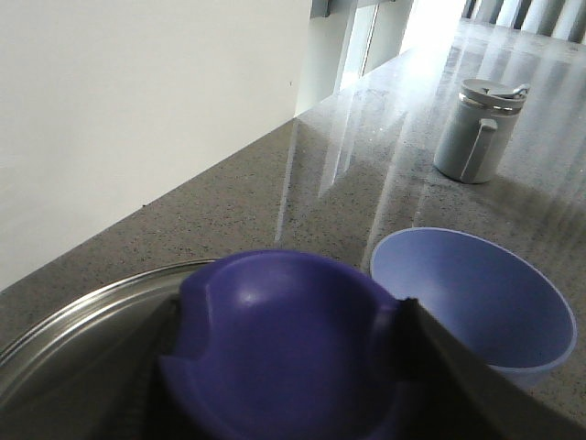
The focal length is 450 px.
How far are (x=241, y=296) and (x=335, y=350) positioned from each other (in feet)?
0.09

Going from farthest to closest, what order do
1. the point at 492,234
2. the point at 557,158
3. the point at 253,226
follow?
the point at 557,158 → the point at 492,234 → the point at 253,226

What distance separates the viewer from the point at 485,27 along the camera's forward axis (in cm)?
196.0

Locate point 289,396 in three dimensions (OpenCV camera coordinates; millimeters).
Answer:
(-1, 43, 100)

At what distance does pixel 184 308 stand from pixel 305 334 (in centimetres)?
3.1

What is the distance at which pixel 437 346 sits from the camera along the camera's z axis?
0.319 ft

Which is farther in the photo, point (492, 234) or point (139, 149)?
point (492, 234)

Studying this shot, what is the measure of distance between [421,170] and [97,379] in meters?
0.62

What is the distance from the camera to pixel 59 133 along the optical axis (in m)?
0.34

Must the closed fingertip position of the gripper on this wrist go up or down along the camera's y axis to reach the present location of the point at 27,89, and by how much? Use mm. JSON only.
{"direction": "up", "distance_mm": 109}

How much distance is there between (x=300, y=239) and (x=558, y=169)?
0.50 m

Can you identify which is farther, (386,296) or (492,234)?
(492,234)

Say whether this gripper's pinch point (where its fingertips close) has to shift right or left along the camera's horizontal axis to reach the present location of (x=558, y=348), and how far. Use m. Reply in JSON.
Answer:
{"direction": "right", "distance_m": 0.185}

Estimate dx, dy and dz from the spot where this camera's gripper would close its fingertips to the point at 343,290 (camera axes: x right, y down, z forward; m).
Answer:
(0.014, -0.009, 0.005)

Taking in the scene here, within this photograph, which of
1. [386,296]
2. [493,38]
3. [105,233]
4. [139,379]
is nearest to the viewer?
[139,379]

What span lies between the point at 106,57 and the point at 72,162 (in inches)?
3.45

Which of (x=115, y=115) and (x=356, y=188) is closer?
(x=115, y=115)

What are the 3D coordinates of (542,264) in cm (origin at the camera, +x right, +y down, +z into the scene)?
(27.3, 6.9, 49.9)

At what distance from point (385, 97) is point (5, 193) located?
735 millimetres

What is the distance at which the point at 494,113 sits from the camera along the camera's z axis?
58.2cm

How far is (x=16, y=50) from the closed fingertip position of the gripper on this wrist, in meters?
0.28

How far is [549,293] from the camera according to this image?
357mm

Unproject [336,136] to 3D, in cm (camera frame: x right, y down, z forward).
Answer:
(6.7, -10.3, 71.3)

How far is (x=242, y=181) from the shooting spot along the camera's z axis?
1.788 ft

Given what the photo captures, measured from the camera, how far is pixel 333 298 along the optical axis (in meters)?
0.12

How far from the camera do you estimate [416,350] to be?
10.4 cm

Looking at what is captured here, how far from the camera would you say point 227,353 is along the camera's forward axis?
0.10 m
